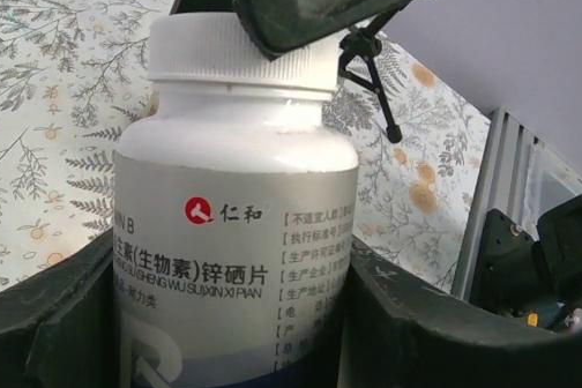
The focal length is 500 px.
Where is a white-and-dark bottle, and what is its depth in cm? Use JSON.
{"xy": [234, 230], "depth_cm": 8.5}
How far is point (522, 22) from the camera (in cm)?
66.6
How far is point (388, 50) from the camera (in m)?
0.70
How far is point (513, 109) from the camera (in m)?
0.75
